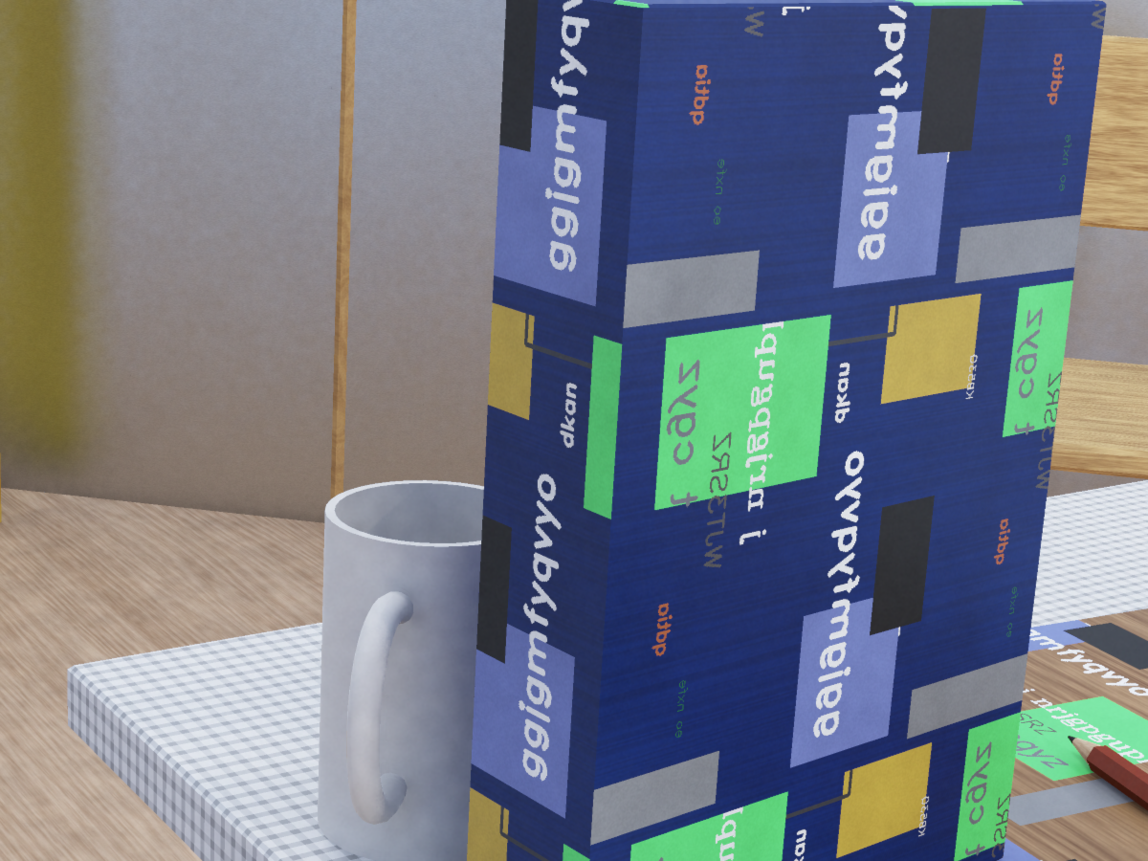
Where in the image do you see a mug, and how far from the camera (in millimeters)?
[420,660], 657 millimeters

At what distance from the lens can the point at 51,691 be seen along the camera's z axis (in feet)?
8.467

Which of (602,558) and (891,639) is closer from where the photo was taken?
(602,558)

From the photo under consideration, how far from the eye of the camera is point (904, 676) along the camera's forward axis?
2.096 feet

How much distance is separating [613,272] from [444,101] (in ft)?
8.445

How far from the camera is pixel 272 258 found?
316.5cm

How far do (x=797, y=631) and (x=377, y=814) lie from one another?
144mm

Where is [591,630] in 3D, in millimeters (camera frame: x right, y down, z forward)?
(5, 53, 554)

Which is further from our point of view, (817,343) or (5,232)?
(5,232)

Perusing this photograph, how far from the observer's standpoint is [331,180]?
311.8cm

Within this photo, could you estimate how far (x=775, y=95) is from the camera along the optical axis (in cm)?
54.3

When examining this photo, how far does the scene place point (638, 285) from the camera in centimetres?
52.9

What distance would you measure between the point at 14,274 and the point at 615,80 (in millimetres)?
2865

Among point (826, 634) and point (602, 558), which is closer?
point (602, 558)

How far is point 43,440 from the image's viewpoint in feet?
10.852

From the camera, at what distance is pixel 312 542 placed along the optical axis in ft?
10.393

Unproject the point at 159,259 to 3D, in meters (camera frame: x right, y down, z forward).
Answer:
(-0.628, -0.259, 3.197)

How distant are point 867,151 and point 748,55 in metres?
0.055
